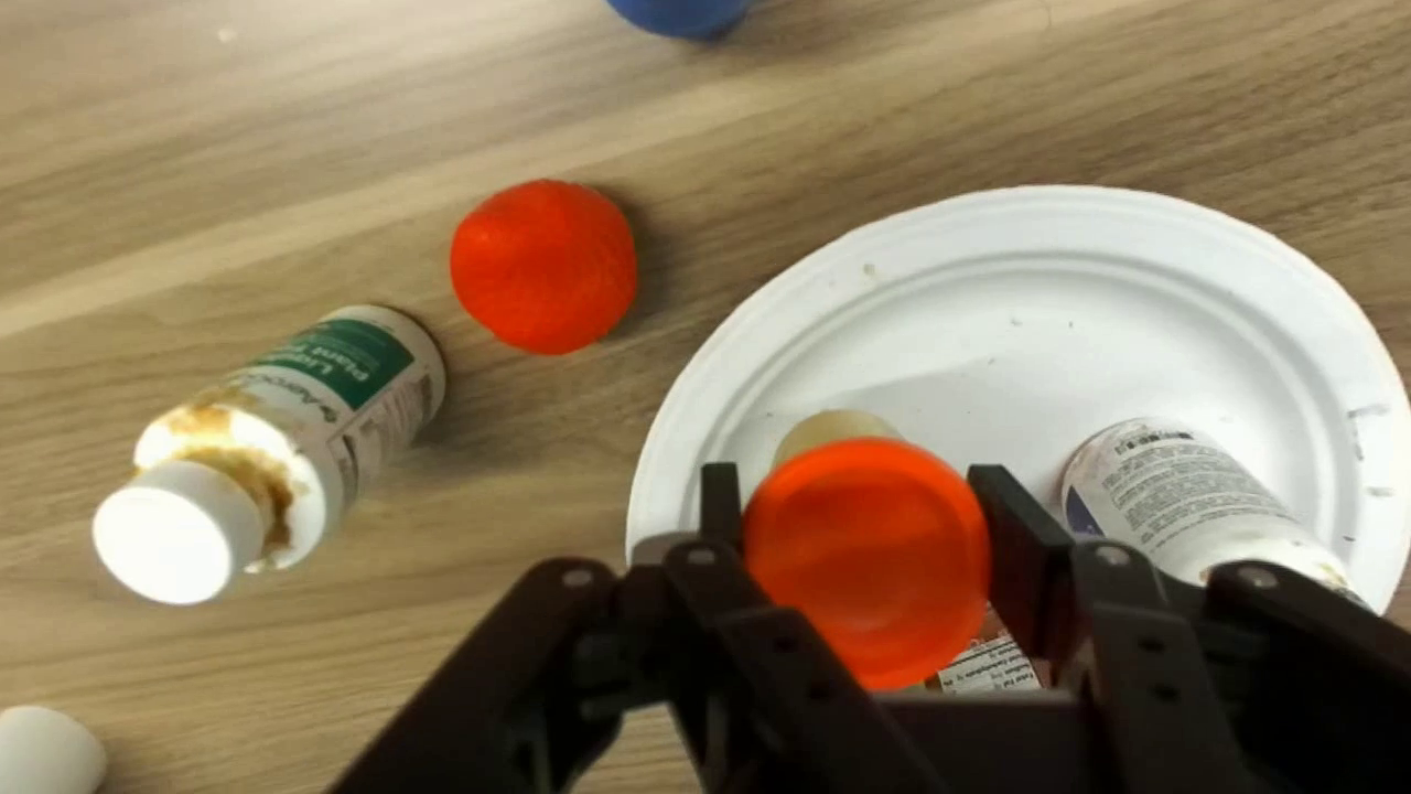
**What would you say the width of the orange ball is?**
4.3cm.

**What's the distance to the lid from the camera position?**
15.8cm.

**what depth is the orange ball at**
18.2cm.

